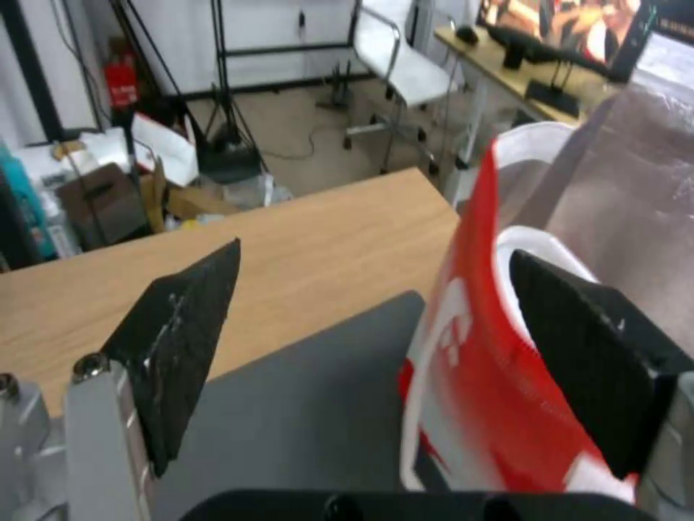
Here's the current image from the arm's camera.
Given the surface at (300, 384) and the surface at (605, 346), return the one closer to the camera.
surface at (605, 346)
Given the surface at (95, 257) and the surface at (30, 208), return the one closer to the camera.
surface at (95, 257)
Given the surface at (58, 316) and the surface at (349, 95), return the one closer to the camera.
surface at (58, 316)
distance from camera to the surface at (408, 199)? Answer in mm. Leave out the unit.
733
